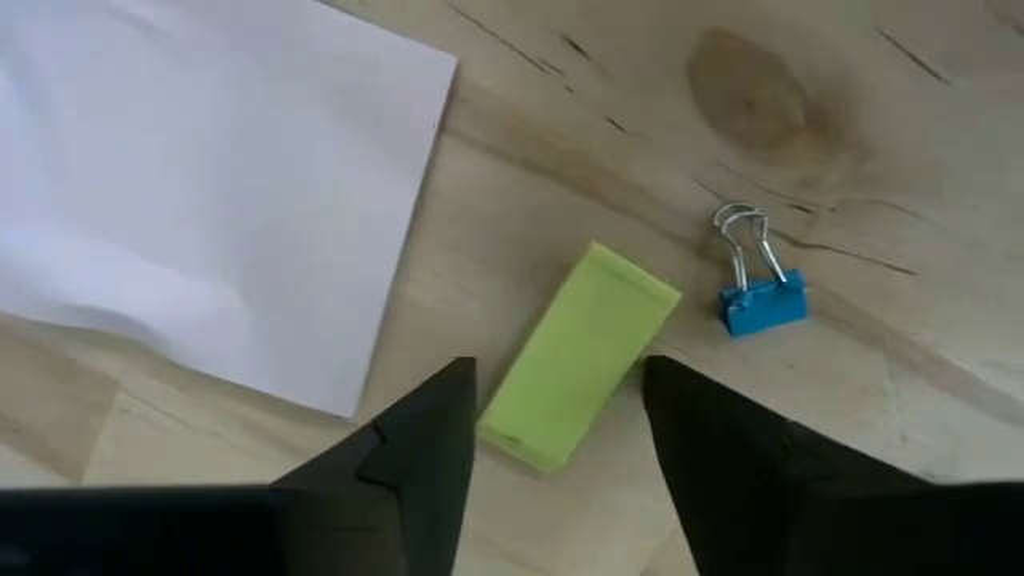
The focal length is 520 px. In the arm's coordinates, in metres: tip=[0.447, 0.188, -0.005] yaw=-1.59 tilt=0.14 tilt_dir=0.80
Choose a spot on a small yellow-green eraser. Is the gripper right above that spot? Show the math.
Small yellow-green eraser: pixel (613, 303)
Going straight down, the gripper lands at: (572, 376)
Offset right in the image: about 0.008 m
Offset up in the image: about 0.018 m
Image right, in the arm's axes = (cos(yaw), sin(yaw)) = (cos(-1.59), sin(-1.59)) = (-0.019, -1.000)
Image up, in the arm's axes = (-sin(yaw), cos(yaw)) = (1.000, -0.019)
Move = offset right * image right + offset up * image up = 0.008 * (-0.019, -1.000) + 0.018 * (1.000, -0.019) = (0.018, -0.008) m
New position = tip + move = (0.447, 0.188) + (0.018, -0.008) = (0.465, 0.180) m
Length of the move = sqrt(0.018^2 + (-0.008)^2) = 0.01970 m
Lined up (within 0.02 m)? 0.01970 < 0.02, so yes
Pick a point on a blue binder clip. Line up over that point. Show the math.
Blue binder clip: pixel (765, 303)
Going straight down, the gripper lands at: (572, 376)
Offset right in the image: about 0.037 m
Offset up in the image: about 0.019 m
Image right, in the arm's axes = (cos(yaw), sin(yaw)) = (cos(-1.59), sin(-1.59)) = (-0.019, -1.000)
Image up, in the arm's axes = (-sin(yaw), cos(yaw)) = (1.000, -0.019)
Move = offset right * image right + offset up * image up = 0.037 * (-0.019, -1.000) + 0.019 * (1.000, -0.019) = (0.018, -0.037) m
New position = tip + move = (0.447, 0.188) + (0.018, -0.037) = (0.465, 0.151) m
Length of the move = sqrt(0.018^2 + (-0.037)^2) = 0.041 m
Lined up before moving (within 0.02 m)? 0.041 >= 0.02, so no
